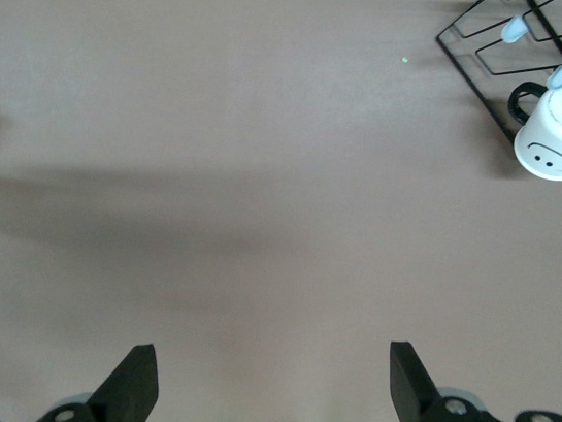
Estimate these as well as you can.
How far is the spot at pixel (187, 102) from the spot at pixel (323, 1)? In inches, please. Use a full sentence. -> A string stretched from the spot at pixel (187, 102) to the spot at pixel (323, 1) would measure 9.4 in.
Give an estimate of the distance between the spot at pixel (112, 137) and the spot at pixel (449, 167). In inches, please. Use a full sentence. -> The segment joining the spot at pixel (112, 137) and the spot at pixel (449, 167) has a length of 19.9 in.
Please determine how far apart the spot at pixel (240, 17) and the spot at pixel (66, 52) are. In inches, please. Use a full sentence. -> The segment joining the spot at pixel (240, 17) and the spot at pixel (66, 52) has a length of 10.0 in.
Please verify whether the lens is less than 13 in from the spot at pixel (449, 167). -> No
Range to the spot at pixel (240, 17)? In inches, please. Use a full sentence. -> In camera coordinates, the spot at pixel (240, 17) has a depth of 21.8 in.
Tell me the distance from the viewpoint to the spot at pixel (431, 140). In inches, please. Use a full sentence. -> The z-distance from the camera to the spot at pixel (431, 140) is 22.8 in.
